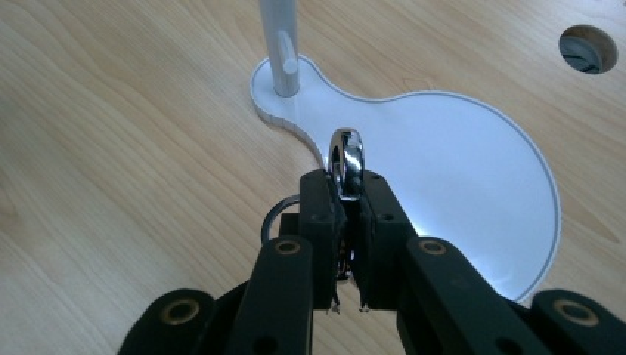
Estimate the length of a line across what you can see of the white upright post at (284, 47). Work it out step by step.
True size ≈ 1.8 cm
Endpoints: (268, 49), (297, 47)
Size in the image = sqrt((297 - 268)^2 + (49 - 47)^2) = 29 px
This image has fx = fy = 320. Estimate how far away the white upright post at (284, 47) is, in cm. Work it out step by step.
Distance = focal length * true size / size in the image = 320 * 1.8 / 29 = 19.9 cm
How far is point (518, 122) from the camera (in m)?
0.260
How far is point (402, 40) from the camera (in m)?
0.279
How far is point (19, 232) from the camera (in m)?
0.237
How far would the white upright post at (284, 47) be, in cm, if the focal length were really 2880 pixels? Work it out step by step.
Distance = focal length * true size / size in the image = 2880 * 1.8 / 29 = 178.8 cm
